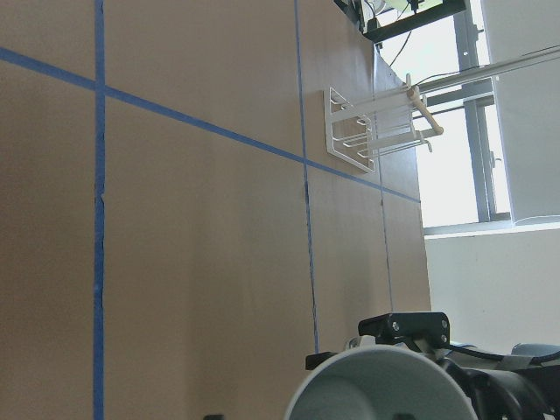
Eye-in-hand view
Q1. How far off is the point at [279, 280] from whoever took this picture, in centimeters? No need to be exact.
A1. Seen from the camera, the point at [279, 280] lies at a depth of 61 centimeters.

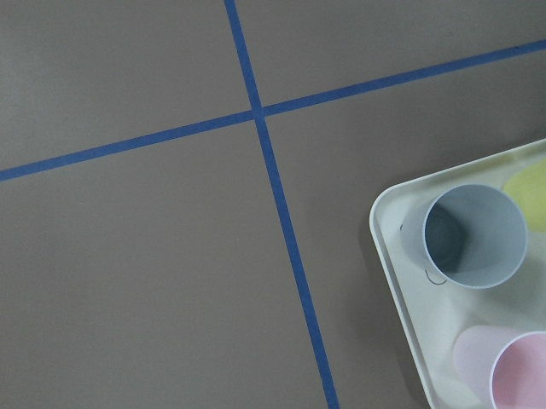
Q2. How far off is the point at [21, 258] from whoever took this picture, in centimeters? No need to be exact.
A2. Seen from the camera, the point at [21, 258] lies at a depth of 38 centimeters.

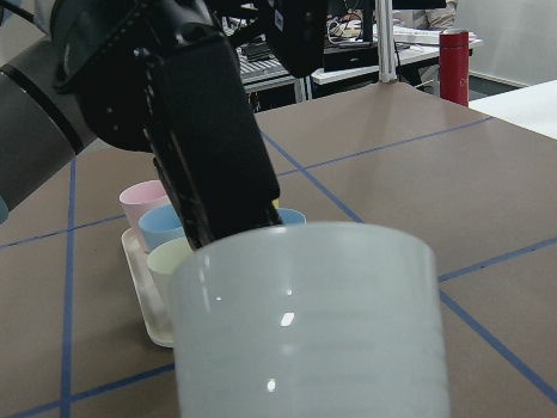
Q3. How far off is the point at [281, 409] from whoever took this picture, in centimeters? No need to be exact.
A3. Seen from the camera, the point at [281, 409] lies at a depth of 13 centimeters.

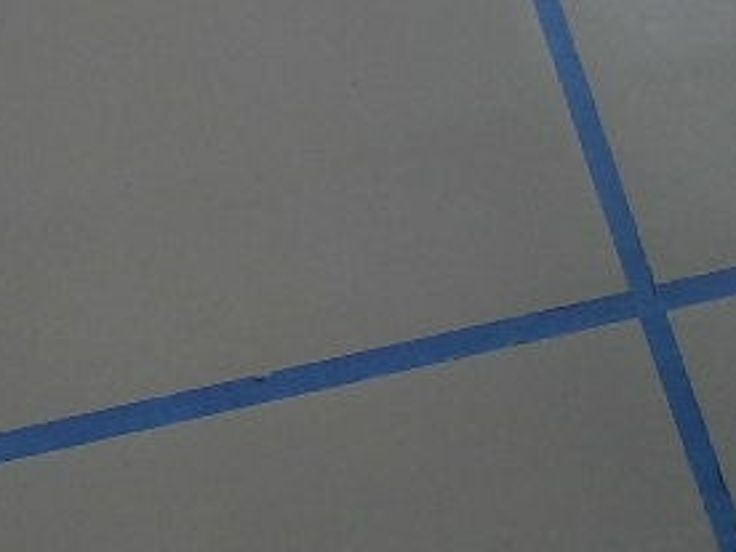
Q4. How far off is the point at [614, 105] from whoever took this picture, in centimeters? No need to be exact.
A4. Seen from the camera, the point at [614, 105] lies at a depth of 45 centimeters.

